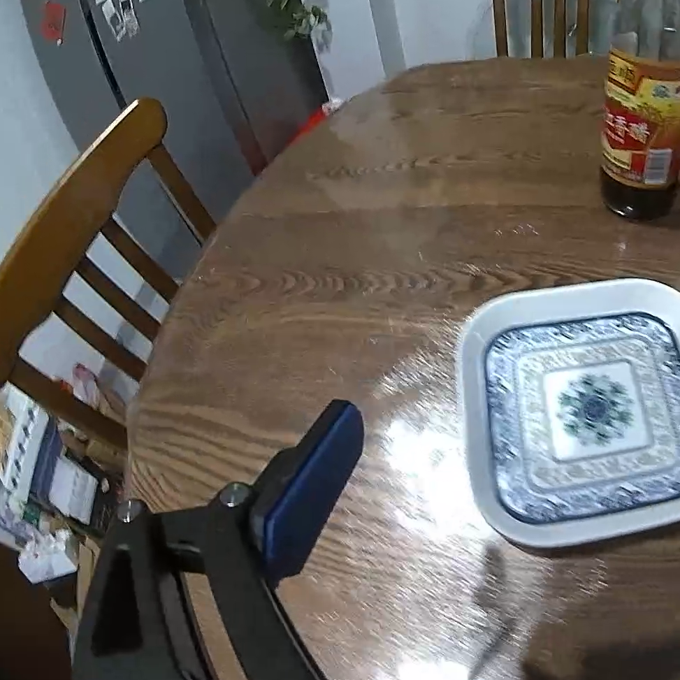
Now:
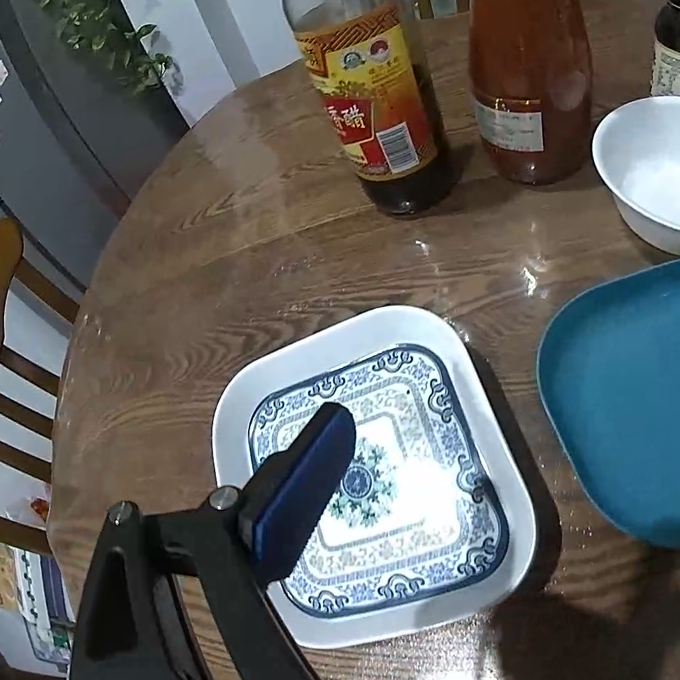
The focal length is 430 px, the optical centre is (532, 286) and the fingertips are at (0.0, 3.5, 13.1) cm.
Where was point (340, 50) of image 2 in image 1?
[655, 81]
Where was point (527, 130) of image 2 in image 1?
out of view
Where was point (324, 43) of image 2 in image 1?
[645, 71]
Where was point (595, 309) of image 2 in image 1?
out of view
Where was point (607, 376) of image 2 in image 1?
out of view
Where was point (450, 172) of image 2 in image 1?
[672, 196]
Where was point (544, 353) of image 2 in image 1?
out of view
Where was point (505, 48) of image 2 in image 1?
out of view
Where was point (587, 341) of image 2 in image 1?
out of view
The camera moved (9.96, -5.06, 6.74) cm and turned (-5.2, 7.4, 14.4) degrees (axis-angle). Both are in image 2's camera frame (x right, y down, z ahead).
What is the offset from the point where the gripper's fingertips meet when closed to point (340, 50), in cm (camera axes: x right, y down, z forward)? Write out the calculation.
Same point in image 1: (655, 81)
Lens distortion: too large to triangulate
Depth: about 16.4 cm
Right of the camera: about -8.9 cm
Down from the camera: about -11.0 cm
From the fingertips = (right, down, depth) - fingertips = (-8.9, -11.0, 16.4) - (0.0, 3.5, 13.1) = (-8.9, -14.5, 3.3) cm
If I closed now, would that point be between the fingertips? no
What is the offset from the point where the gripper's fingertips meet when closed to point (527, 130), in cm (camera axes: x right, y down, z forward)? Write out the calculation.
Same point in image 1: out of view, so can't triangulate
Depth: about 23.0 cm
Right of the camera: about -0.2 cm
Down from the camera: about -8.8 cm
From the fingertips = (right, down, depth) - fingertips = (-0.2, -8.8, 23.0) - (0.0, 3.5, 13.1) = (-0.2, -12.3, 9.9) cm
If I closed now, would that point be between the fingertips? no
